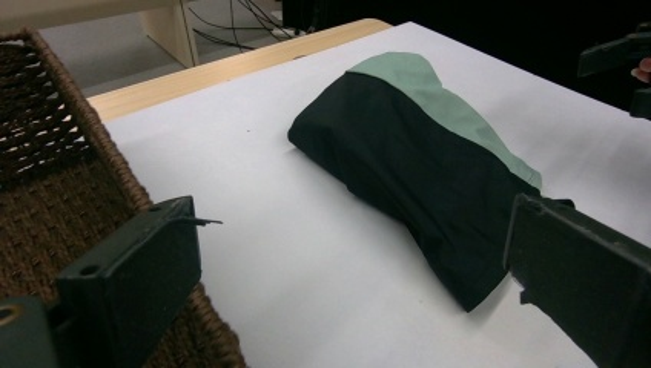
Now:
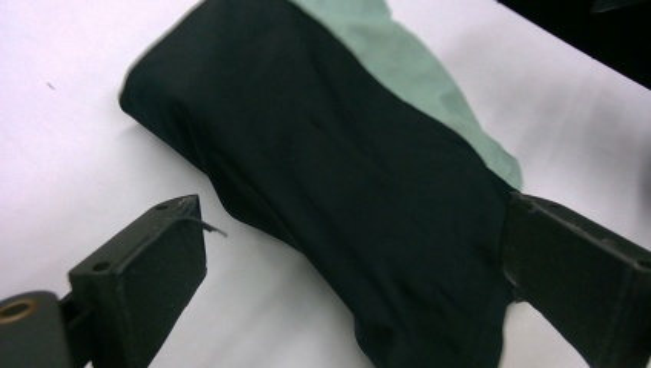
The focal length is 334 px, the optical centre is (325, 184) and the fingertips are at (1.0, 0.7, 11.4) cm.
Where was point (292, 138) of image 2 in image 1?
[386, 147]
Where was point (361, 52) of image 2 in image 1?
[423, 105]
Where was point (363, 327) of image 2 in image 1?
[425, 239]
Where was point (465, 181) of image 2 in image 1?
[495, 175]
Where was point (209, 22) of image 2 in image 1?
[339, 92]
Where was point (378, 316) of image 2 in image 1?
[435, 233]
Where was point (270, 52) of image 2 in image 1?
[372, 106]
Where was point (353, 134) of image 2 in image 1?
[420, 146]
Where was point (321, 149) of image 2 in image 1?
[402, 153]
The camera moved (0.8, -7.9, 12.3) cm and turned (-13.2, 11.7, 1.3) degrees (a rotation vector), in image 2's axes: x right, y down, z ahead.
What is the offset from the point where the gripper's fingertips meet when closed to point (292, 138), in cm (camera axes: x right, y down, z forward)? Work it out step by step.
Same point in image 1: (386, 147)
Lens distortion: small
Corrected for the turn = (386, 147) rotated by (13.2, -11.7, -1.3) degrees = (316, 66)
Disparity in y = 66 - 138 = -72 px
Pixels from centre = 66 - 184 = -118 px
Depth = (focal length * move down - pixels from centre * move ahead) / disparity = (334 * (-7.9) - (-118) * 12.3) / (-72) = (-2638.6 - (-1451.4)) / (-72) = -1187.2 / (-72) = 16.5 cm
Right of the camera = (x - centre x) * depth / focal length = (292 - 325) * 16.5 / 334 = -1.6 cm
Down from the camera = (y - centre y) * depth / focal length = (138 - 184) * 16.5 / 334 = -2.3 cm
Offset = (right, down, depth) - fingertips = (-1.6, -2.3, 16.5) - (1.0, 0.7, 11.4) = (-2.6, -3.0, 5.1) cm
Would closing now pinch that exact spot? no
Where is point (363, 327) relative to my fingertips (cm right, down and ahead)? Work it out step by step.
Same point in image 1: (425, 239)
Lens distortion: small
Corrected for the turn = (425, 239) rotated by (13.2, -11.7, -1.3) degrees = (353, 159)
Disparity in y = 159 - 327 = -168 px
Pixels from centre = 159 - 184 = -25 px
Depth = (focal length * move down - pixels from centre * move ahead) / disparity = (334 * (-7.9) - (-25) * 12.3) / (-168) = (-2638.6 - (-307.5)) / (-168) = -2331.1 / (-168) = 13.9 cm
Right of the camera = (x - centre x) * depth / focal length = (363 - 325) * 13.9 / 334 = 1.6 cm
Down from the camera = (y - centre y) * depth / focal length = (327 - 184) * 13.9 / 334 = 6.0 cm
Offset = (right, down, depth) - fingertips = (1.6, 6.0, 13.9) - (1.0, 0.7, 11.4) = (0.6, 5.3, 2.5) cm
Would closing now pinch that exact spot? no
